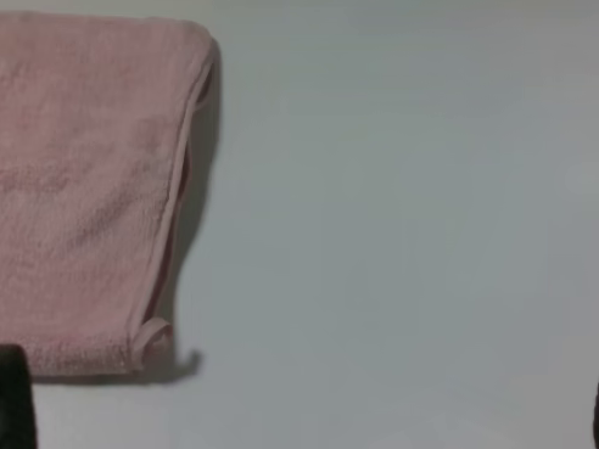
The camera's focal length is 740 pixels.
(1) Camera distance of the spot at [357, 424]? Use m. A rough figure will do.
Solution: Maybe 0.40 m.
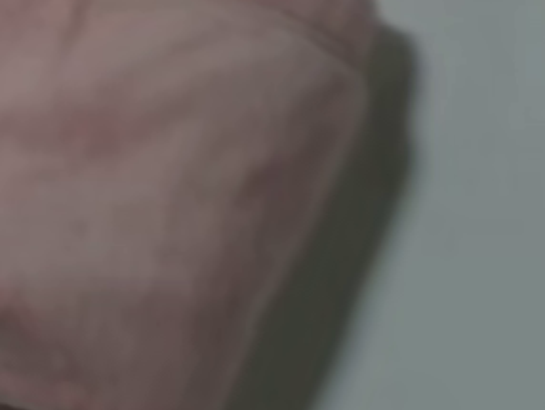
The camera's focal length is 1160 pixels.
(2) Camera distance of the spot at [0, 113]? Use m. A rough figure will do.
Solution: Maybe 0.37 m.
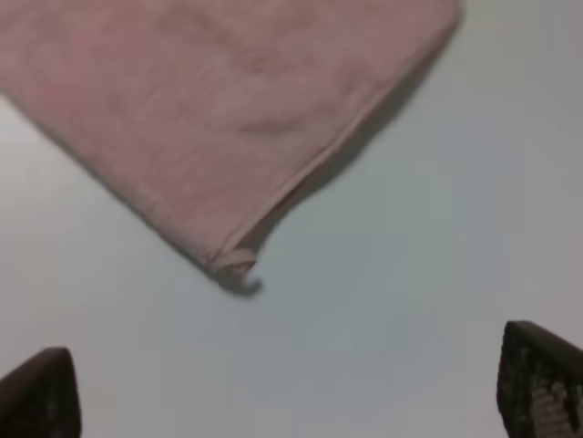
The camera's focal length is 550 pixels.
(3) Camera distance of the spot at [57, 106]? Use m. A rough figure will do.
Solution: Maybe 0.36 m.
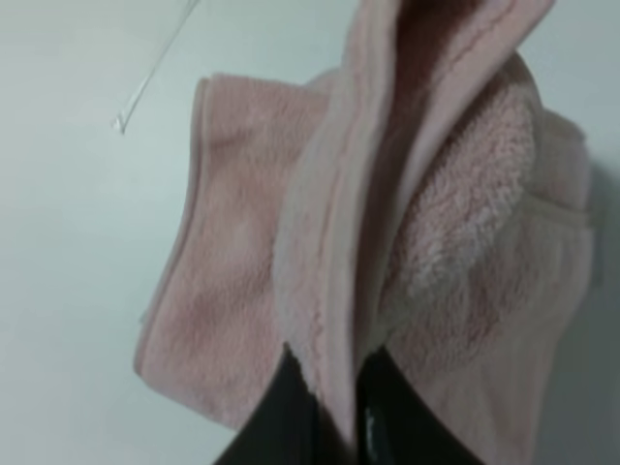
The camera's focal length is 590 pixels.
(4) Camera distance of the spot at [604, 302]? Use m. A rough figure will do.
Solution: Maybe 0.27 m.
